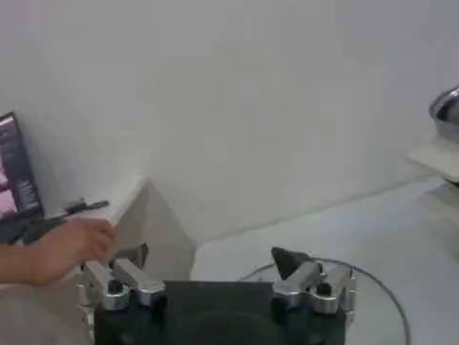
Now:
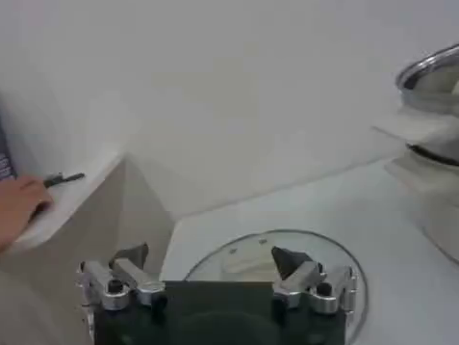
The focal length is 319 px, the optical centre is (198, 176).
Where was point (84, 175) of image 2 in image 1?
[108, 203]
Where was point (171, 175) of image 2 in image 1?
[193, 200]
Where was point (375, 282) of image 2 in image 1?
[414, 318]
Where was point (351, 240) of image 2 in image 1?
[383, 270]
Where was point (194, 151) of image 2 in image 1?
[216, 176]
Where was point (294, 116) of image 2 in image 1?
[317, 140]
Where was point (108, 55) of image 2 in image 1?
[131, 83]
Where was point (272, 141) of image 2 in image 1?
[295, 165]
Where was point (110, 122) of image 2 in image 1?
[132, 148]
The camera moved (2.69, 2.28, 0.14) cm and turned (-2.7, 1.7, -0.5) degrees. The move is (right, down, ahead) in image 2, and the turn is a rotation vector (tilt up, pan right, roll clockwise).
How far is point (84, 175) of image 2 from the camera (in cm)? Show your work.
Match in image 1: (108, 203)
Lens distortion: small
Corrected for the turn = (108, 203) rotated by (2.7, -1.7, 0.5) degrees = (98, 187)
Shift in x = 98 − 84 = 14 px
Pixels from centre = 98 − 198 = -100 px
Depth = (focal length × move right − pixels from centre × move ahead) / shift = (319 × 2.69 − (-100) × 0.14) / 14 = (858.11 − (-14)) / 14 = 872.11 / 14 = 62.3 cm
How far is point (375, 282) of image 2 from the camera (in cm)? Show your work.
Match in image 1: (414, 318)
Lens distortion: small
Corrected for the turn = (414, 318) rotated by (2.7, -1.7, 0.5) degrees = (395, 300)
Shift in x = 395 − 375 = 20 px
Pixels from centre = 395 − 198 = 197 px
Depth = (focal length × move right − pixels from centre × move ahead) / shift = (319 × 2.69 − 197 × 0.14) / 20 = (858.11 − 27.58) / 20 = 830.53 / 20 = 41.5 cm
